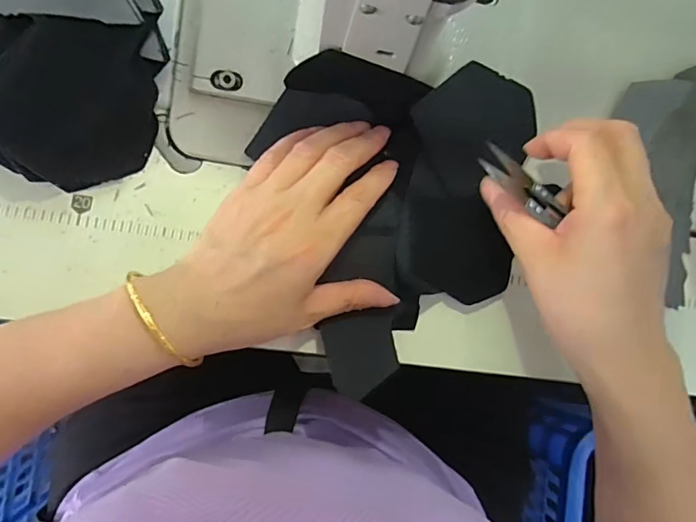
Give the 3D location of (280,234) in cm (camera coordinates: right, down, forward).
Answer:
(-3.6, -1.4, 27.2)

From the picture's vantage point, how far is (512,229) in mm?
275

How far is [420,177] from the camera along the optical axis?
1.037 ft

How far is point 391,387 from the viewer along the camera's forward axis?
0.44m

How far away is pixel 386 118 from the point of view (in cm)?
31.6

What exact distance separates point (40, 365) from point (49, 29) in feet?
0.60

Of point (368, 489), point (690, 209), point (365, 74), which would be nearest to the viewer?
point (368, 489)

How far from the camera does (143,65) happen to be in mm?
304

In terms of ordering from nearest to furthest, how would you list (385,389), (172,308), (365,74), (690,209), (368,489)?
(368,489)
(172,308)
(365,74)
(690,209)
(385,389)

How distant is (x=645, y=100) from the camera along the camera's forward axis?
333 mm

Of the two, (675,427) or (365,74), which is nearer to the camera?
(675,427)

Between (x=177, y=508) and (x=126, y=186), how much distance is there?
210 mm

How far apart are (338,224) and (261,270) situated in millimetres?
48

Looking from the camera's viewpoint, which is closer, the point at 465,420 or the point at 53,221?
the point at 53,221

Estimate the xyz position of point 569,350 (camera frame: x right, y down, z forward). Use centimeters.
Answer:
(11.7, 4.7, 25.6)

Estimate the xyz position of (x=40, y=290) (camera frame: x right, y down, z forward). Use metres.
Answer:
(-0.179, 0.017, 0.304)

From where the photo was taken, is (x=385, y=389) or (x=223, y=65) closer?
(x=223, y=65)

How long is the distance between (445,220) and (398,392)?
188mm

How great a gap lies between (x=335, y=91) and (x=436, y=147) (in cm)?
7.2

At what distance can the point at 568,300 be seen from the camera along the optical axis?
0.25 m

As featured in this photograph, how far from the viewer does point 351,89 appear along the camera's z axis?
1.016 feet

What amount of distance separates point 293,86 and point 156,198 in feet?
0.36

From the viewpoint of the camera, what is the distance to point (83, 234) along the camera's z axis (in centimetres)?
31.2
